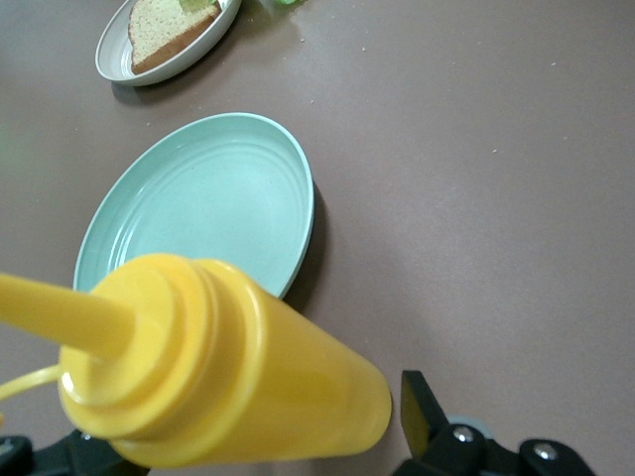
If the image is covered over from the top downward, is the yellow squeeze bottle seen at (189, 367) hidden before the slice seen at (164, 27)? no
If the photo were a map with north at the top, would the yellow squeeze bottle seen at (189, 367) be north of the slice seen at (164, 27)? no
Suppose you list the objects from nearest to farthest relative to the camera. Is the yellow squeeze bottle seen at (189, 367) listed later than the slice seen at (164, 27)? no
